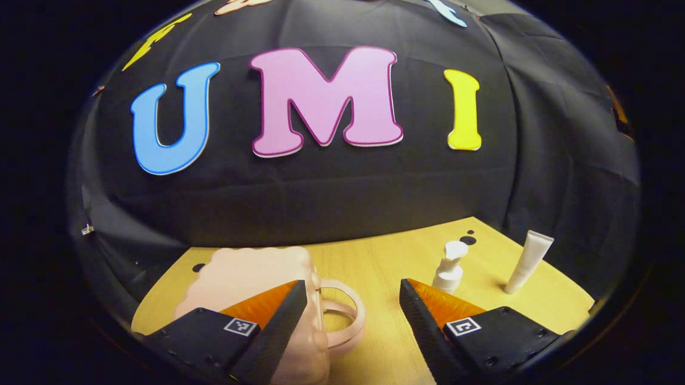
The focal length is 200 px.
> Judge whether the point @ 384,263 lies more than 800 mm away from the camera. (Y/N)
N
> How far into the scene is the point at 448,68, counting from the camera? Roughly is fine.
The camera is separated from the point at 448,68 by 427 mm.
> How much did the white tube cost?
Can't tell from the photo
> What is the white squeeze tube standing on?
The wooden table
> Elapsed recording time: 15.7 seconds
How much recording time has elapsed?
15.7 seconds of recording time have elapsed.
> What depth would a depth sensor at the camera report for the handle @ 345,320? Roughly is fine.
The distance from the camera to the handle @ 345,320 is 293 mm.
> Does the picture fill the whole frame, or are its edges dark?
The edges are dark, with black surrounding a rounded fisheye view.
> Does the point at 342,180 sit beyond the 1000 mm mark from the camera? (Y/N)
N
